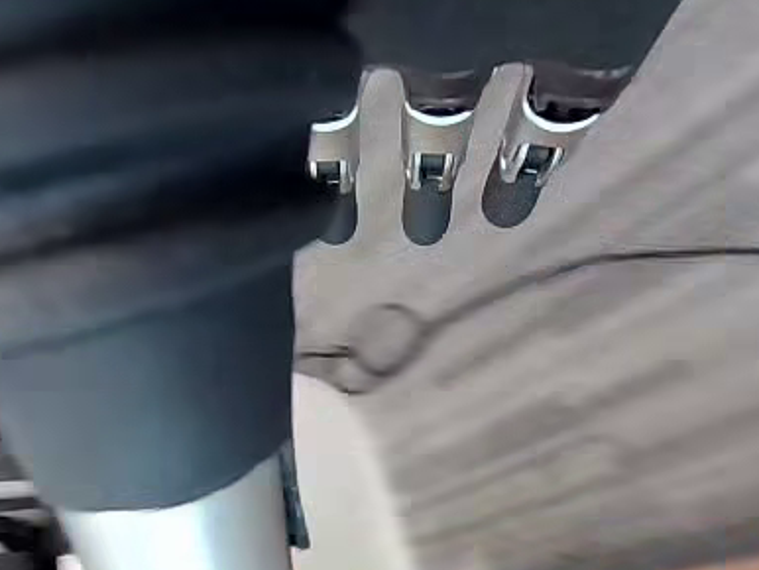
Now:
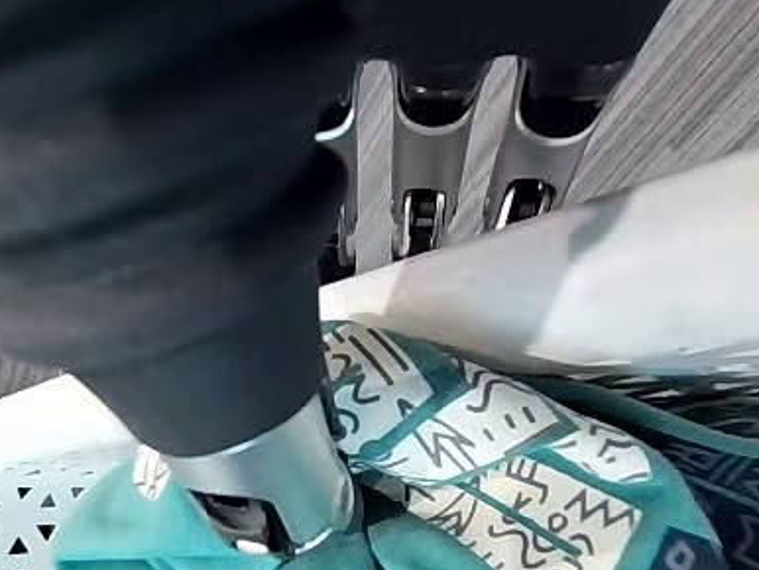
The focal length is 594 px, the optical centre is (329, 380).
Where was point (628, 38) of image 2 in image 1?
on the gripper
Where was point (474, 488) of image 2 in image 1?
out of view
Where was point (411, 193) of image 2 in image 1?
moved
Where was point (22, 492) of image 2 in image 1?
out of view
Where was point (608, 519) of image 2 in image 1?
out of view
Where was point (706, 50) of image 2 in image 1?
out of view
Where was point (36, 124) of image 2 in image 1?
on the gripper
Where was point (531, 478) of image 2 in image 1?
out of view
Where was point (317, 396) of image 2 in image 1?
on the gripper
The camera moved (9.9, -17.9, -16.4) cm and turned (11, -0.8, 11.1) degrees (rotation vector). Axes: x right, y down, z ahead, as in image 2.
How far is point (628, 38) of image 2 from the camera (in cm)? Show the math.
Match in image 1: it moves with the camera, so can't triangulate
Depth by eye ~ 7.0 cm
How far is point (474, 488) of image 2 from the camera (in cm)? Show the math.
Match in image 1: out of view, so can't triangulate
Depth by eye ~ 9.4 cm
